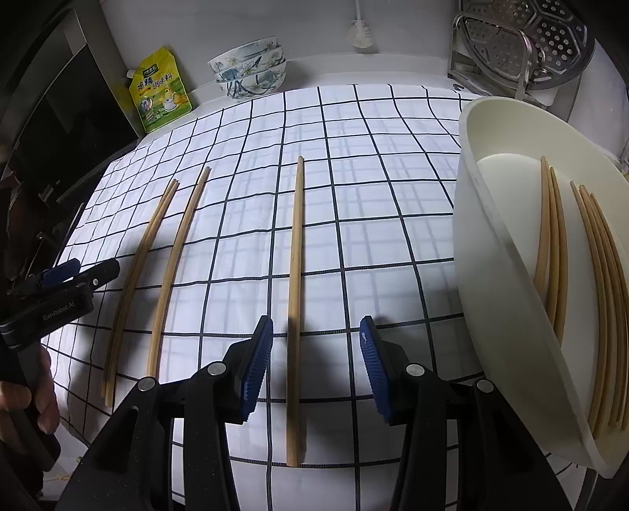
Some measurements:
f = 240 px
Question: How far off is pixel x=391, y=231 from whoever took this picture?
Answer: 162 mm

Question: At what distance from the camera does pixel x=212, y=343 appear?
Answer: 140 mm

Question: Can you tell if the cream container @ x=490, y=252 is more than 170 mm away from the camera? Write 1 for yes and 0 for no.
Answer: 0

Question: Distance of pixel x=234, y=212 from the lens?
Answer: 192 mm

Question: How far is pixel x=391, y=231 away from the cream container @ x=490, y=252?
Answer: 95 mm

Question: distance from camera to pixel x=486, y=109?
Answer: 115 mm

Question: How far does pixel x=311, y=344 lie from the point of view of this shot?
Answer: 133 mm

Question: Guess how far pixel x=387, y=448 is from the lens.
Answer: 97 mm

